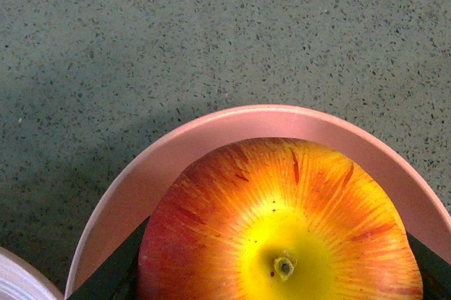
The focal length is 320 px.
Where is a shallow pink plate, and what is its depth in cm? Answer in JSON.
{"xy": [165, 153], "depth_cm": 11.5}
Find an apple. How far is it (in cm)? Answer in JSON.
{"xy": [274, 240], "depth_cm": 7.0}
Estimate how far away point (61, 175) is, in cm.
16.5
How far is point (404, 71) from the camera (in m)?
0.193
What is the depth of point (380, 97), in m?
0.187
